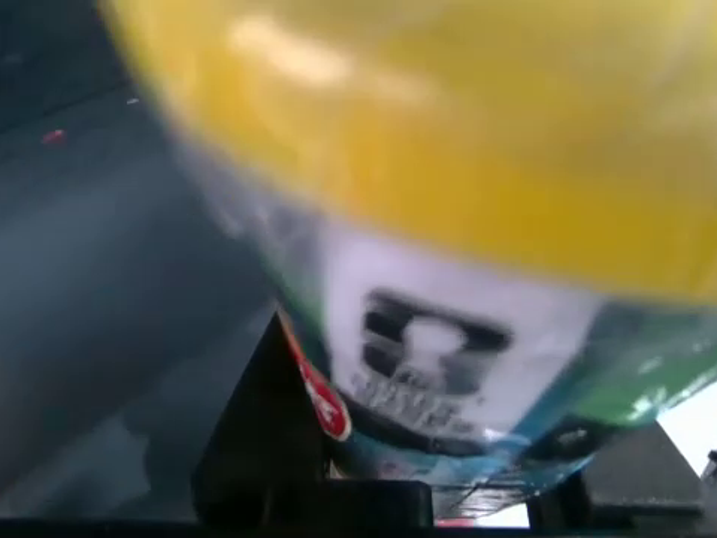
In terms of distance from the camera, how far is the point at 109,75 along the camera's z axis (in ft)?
1.021

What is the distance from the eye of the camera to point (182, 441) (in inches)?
9.39

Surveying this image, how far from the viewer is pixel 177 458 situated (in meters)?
0.233

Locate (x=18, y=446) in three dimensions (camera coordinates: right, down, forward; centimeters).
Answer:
(-16.0, 8.3, 23.6)

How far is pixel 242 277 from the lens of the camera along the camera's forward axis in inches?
11.31

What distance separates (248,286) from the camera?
28.7 cm

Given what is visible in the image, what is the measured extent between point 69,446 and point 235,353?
0.285 ft

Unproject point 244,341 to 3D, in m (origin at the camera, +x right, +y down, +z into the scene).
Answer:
(-0.062, 0.040, 0.273)

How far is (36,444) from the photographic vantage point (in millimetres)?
237

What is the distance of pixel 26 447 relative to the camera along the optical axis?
0.236 metres

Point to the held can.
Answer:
(436, 360)

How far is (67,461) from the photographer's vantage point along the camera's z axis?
0.234 metres
